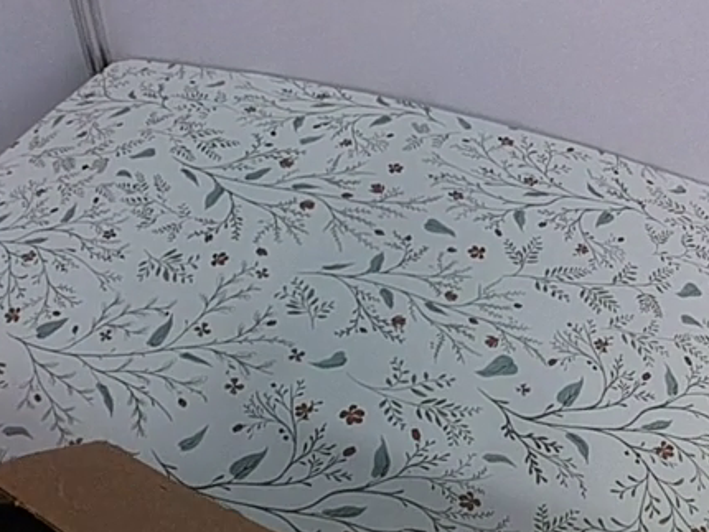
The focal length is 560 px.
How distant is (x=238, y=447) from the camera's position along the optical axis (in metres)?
0.381

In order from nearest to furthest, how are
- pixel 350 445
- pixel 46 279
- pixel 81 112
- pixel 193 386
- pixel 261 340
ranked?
pixel 350 445 < pixel 193 386 < pixel 261 340 < pixel 46 279 < pixel 81 112

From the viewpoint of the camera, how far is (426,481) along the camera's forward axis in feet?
1.191

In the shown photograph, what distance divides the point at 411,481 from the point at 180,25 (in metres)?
0.682

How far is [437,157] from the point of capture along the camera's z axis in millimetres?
610

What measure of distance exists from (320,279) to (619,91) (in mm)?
403

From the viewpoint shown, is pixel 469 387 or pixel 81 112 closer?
pixel 469 387

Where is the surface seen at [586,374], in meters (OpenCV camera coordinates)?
(0.186, 0.086, 0.419)

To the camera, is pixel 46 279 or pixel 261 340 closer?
pixel 261 340

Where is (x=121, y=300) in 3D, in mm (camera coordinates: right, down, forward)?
(-208, 29, 473)

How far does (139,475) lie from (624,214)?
53.6cm

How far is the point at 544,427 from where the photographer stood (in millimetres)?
389

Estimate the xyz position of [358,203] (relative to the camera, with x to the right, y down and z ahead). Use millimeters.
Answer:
(4, -62, 557)

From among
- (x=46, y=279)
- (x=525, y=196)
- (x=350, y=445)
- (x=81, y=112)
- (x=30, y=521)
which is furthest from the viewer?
(x=81, y=112)

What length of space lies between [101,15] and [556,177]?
0.706m

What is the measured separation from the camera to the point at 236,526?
16.8 cm

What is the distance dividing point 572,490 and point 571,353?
0.395 ft

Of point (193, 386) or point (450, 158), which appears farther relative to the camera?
point (450, 158)

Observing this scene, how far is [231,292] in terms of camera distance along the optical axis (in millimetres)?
478

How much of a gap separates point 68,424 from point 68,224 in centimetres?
23.9

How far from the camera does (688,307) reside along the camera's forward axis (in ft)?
1.532

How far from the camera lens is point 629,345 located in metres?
0.439

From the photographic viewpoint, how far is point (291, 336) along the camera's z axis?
447 mm
